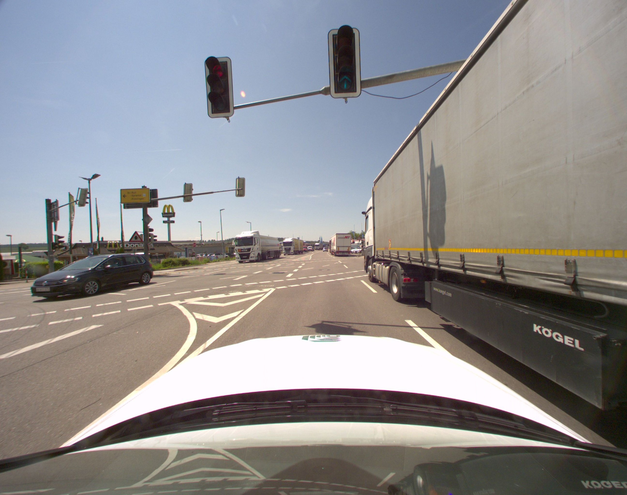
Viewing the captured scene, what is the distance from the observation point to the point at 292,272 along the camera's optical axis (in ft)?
48.4

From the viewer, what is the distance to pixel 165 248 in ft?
142

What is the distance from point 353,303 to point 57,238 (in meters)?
24.1

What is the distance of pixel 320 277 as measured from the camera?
39.7ft

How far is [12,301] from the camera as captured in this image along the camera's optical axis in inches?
350

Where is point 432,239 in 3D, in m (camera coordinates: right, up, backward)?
(2.08, 0.12, -4.26)

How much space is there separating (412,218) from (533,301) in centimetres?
288

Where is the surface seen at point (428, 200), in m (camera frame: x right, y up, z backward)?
(2.07, 0.85, -4.42)

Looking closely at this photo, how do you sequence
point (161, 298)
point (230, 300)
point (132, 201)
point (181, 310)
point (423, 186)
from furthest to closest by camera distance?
point (132, 201) > point (161, 298) > point (230, 300) > point (181, 310) > point (423, 186)

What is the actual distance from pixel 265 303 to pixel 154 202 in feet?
49.5

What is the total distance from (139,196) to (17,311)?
1142cm

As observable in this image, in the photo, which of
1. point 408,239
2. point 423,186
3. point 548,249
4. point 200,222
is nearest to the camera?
point 548,249

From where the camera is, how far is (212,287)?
9398 millimetres

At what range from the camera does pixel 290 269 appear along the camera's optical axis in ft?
56.1

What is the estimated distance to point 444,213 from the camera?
3788 millimetres

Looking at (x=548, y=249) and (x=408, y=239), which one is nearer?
(x=548, y=249)

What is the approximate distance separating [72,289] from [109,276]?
1.17 metres

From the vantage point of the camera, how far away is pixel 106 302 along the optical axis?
7.35 metres

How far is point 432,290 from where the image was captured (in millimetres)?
4595

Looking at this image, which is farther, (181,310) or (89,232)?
(89,232)

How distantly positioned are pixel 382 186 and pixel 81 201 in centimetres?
2084

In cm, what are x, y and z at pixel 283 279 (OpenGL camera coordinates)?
(-172, -161, -1165)

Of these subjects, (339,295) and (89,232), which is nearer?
(339,295)
